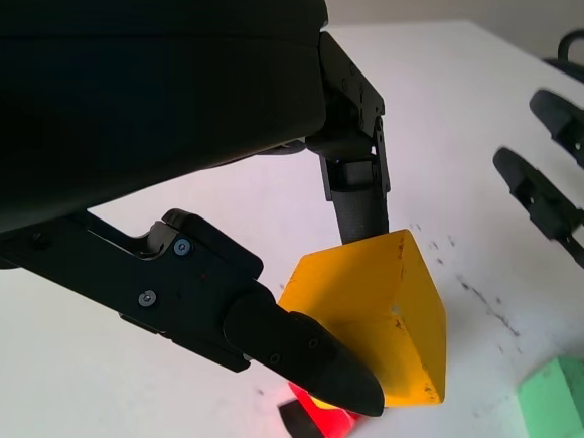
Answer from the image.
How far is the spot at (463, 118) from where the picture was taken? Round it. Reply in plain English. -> The distance from the camera to the spot at (463, 118) is 19in.
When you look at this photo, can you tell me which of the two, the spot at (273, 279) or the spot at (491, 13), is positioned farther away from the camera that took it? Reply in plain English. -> Of the spot at (273, 279) and the spot at (491, 13), the one farther from the camera is the spot at (491, 13).
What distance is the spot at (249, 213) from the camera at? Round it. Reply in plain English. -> Looking through the camera, the spot at (249, 213) is about 13in away.
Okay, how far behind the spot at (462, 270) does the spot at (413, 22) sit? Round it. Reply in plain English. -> The depth offset of the spot at (413, 22) relative to the spot at (462, 270) is 17in.
